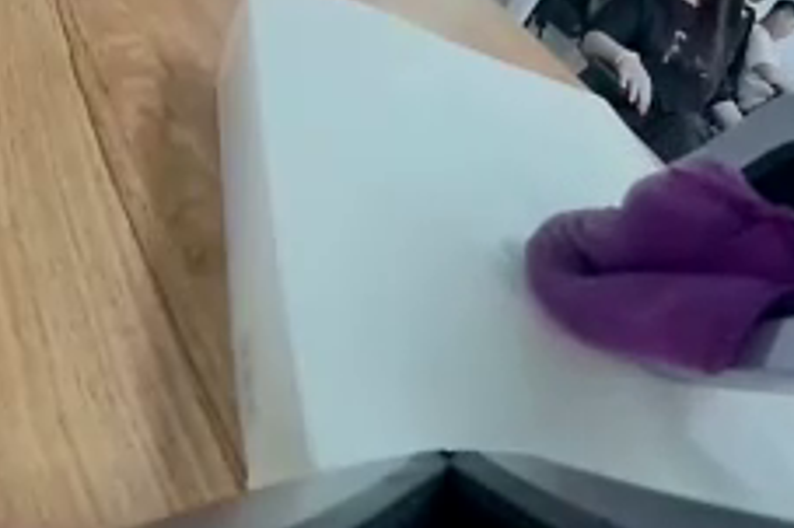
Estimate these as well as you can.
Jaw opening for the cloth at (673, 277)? 0.067 m
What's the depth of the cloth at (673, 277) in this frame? 0.147 m
